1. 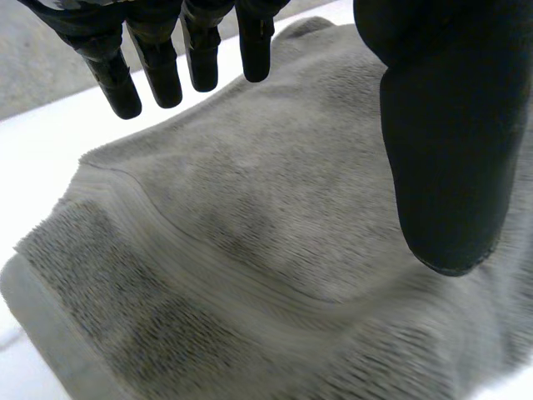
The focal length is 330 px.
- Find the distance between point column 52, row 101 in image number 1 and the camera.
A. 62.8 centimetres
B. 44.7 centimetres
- A
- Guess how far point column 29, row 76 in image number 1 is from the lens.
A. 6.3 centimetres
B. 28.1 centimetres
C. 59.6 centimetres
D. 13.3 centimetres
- C
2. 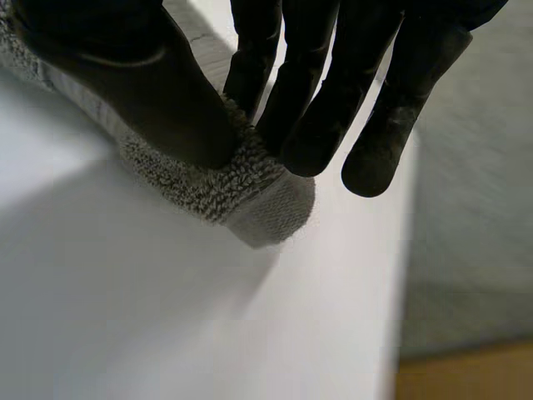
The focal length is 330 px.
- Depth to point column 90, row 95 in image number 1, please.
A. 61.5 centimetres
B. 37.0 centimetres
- A
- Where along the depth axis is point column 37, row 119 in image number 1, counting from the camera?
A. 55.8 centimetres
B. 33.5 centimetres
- A
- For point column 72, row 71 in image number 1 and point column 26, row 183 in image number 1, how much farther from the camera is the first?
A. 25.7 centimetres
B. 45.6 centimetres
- A
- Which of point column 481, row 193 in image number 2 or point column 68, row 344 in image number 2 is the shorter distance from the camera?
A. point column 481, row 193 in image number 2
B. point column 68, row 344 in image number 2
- B
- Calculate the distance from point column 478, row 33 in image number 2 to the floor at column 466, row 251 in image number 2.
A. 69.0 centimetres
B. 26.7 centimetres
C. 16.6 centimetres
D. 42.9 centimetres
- D
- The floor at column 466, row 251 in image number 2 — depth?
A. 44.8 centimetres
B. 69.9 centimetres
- B
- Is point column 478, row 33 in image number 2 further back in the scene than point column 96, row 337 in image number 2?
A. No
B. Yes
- B
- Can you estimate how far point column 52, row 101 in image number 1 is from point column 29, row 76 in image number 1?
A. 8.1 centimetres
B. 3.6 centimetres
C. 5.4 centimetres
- C
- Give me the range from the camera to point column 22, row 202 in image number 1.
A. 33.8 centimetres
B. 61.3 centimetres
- A
